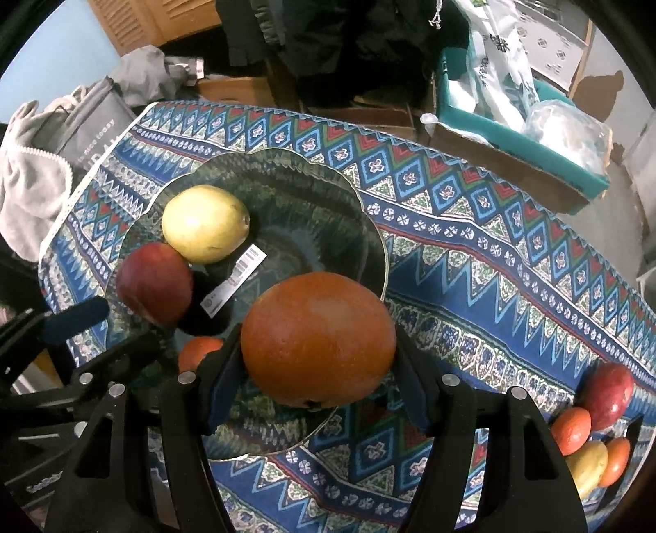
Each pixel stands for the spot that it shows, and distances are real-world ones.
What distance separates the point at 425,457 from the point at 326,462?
68mm

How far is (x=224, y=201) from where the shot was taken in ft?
0.626

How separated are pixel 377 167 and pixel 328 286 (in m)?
0.170

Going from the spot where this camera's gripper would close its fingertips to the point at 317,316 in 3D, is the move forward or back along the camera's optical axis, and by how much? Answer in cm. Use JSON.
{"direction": "back", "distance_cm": 4.6}

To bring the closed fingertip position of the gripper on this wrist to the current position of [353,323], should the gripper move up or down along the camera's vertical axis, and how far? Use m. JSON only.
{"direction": "up", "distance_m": 0.017}

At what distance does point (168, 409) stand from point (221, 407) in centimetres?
2.0

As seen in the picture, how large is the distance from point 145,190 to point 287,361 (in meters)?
0.337

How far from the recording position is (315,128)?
0.793 ft

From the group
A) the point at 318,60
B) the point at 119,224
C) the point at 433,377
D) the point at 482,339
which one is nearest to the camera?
the point at 433,377

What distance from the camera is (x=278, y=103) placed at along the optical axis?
0.663 m

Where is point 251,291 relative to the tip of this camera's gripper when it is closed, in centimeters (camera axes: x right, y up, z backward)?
(-5.6, 1.4, -8.0)

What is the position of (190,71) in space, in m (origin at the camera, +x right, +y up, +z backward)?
(-0.435, 0.664, -0.595)

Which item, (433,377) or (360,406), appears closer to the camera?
(433,377)

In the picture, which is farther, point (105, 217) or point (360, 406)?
point (105, 217)

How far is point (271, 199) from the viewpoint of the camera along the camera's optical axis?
0.769 ft

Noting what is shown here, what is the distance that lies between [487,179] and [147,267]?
0.974ft

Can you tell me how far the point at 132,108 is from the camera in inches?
19.80

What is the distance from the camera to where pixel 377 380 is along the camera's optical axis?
0.084 metres

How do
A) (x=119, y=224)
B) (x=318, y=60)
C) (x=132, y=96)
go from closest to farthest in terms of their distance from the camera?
(x=119, y=224), (x=318, y=60), (x=132, y=96)

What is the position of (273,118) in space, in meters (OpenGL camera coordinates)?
(-0.051, 0.170, -0.256)

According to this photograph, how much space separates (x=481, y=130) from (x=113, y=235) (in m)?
0.543

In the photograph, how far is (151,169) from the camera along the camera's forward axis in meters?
0.293

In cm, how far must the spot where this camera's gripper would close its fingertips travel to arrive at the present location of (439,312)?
8.5

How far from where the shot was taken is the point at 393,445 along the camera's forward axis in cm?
12.8

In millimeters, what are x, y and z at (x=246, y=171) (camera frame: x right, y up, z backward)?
(-69, 90, -227)

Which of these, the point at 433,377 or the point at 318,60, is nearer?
the point at 433,377

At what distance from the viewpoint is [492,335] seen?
14.3 cm
